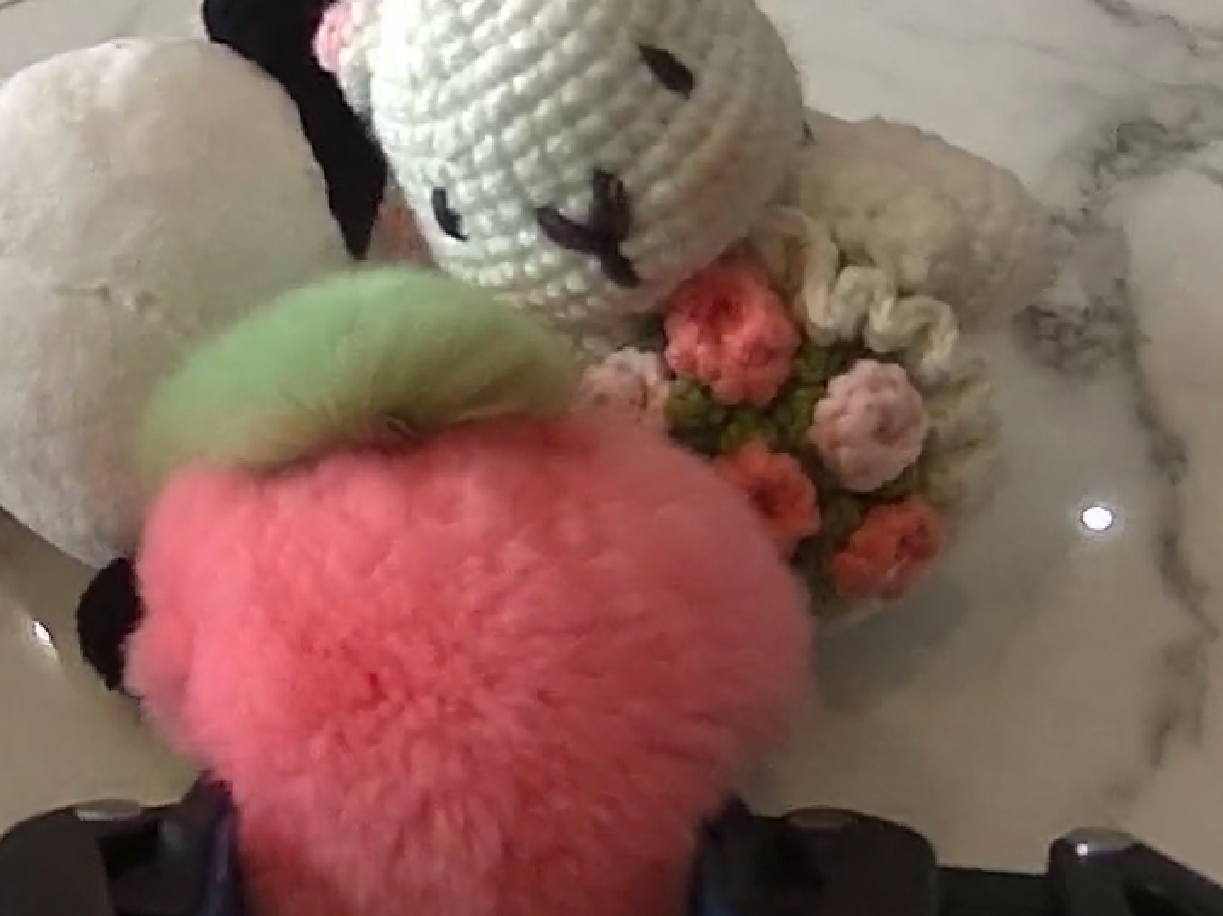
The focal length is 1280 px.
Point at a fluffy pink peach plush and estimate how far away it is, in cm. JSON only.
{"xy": [477, 656], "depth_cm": 10.2}
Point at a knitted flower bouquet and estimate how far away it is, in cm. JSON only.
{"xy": [818, 417], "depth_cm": 15.9}
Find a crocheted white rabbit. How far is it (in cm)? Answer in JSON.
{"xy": [597, 128], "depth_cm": 14.6}
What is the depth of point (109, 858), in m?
0.10
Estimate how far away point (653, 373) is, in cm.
16.0
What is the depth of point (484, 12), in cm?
14.7
